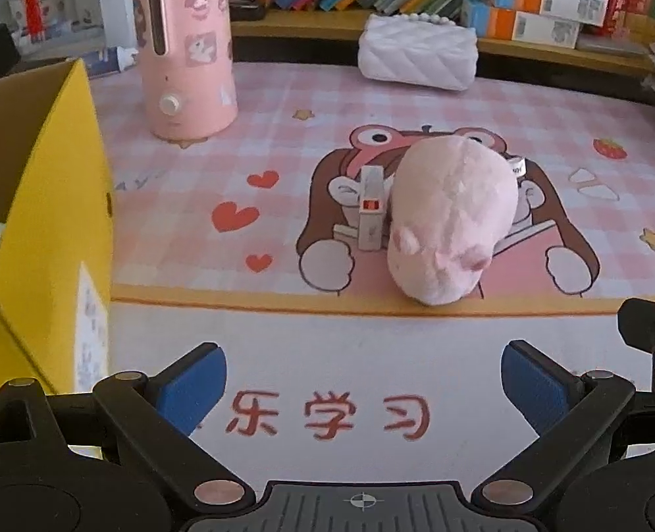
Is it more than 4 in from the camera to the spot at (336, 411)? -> Yes.
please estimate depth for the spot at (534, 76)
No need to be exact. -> 53 cm.
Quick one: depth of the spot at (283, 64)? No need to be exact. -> 54 cm.
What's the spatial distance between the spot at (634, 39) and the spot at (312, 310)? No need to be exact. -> 62 cm.
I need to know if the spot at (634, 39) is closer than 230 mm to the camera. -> No.
